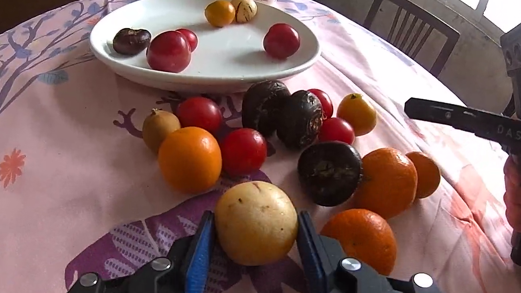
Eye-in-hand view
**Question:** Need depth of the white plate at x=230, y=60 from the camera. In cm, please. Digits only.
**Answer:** 24.2

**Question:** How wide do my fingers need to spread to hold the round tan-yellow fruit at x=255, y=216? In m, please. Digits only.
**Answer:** 0.038

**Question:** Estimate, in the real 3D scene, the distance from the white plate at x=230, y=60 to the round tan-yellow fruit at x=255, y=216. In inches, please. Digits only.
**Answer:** 7.4

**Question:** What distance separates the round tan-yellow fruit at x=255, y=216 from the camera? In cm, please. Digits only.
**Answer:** 10.5

